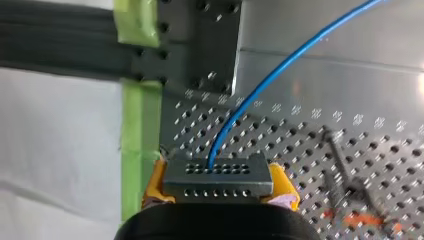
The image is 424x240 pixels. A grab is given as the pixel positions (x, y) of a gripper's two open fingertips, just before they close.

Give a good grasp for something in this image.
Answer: [[321, 197], [372, 174]]

